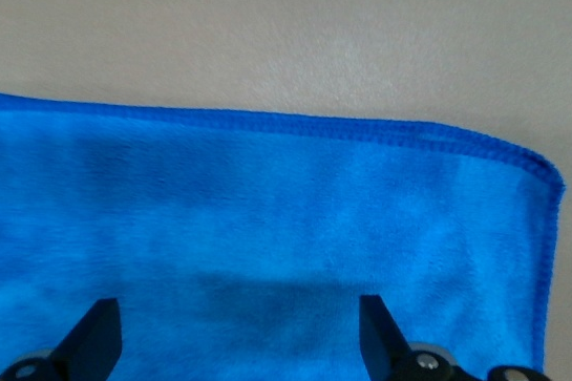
**In the wrist image, what vertical offset does the towel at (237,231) have from the end effector's pointing axis, in centimeters? Answer in JSON. Count down as positive.**
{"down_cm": -2.6}

**Could you tell me how far to the left or right the towel is from the fingers, in centimeters? Answer in JSON. Count right as positive.**
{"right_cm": -0.2}

**Distance the end effector must still advance to draw level with the towel, in centimeters? Answer in JSON.**
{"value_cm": 1.6}

